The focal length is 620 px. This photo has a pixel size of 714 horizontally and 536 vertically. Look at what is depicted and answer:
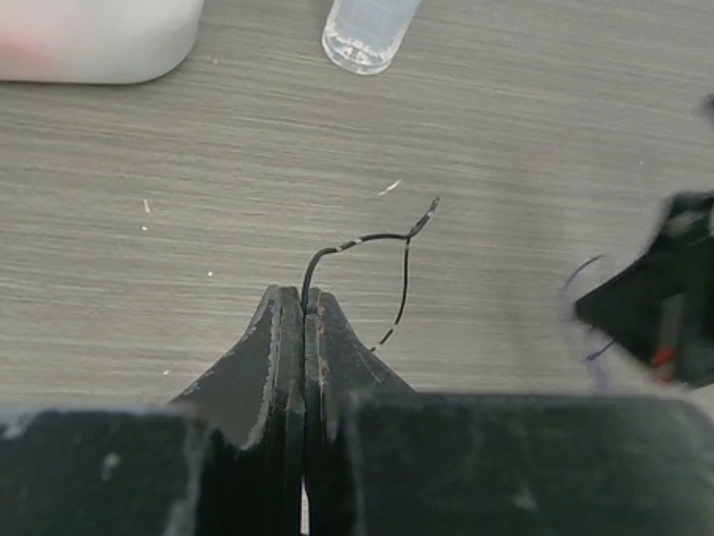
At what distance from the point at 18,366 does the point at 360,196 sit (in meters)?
0.261

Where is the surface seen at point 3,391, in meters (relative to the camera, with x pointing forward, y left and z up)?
(0.352, 0.207, -0.072)

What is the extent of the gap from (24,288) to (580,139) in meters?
0.470

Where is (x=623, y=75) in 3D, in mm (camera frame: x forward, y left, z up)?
(620, -264, 192)

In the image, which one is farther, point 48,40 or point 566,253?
point 566,253

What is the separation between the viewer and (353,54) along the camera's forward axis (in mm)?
509

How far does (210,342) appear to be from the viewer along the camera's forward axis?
1.309ft

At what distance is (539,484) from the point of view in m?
0.033

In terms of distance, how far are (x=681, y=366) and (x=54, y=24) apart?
16.03 inches

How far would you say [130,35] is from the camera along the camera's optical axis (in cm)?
39.2

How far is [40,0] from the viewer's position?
0.343 m

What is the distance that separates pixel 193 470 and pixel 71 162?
44.0 centimetres

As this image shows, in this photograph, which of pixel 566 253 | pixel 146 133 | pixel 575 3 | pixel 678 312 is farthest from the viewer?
pixel 575 3

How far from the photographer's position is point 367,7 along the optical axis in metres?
0.467

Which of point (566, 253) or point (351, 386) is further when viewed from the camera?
point (566, 253)

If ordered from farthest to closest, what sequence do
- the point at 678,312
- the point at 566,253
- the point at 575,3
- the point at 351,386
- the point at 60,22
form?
the point at 575,3 > the point at 566,253 > the point at 60,22 > the point at 678,312 > the point at 351,386

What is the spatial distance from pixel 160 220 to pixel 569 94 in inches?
15.65

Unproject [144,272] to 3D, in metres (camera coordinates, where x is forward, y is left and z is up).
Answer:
(0.404, 0.141, -0.003)

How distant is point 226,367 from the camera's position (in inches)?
3.78

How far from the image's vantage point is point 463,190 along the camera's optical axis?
1.661ft

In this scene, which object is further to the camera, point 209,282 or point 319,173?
point 319,173

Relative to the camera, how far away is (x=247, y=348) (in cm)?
10.4

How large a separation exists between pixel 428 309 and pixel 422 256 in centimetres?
4.1
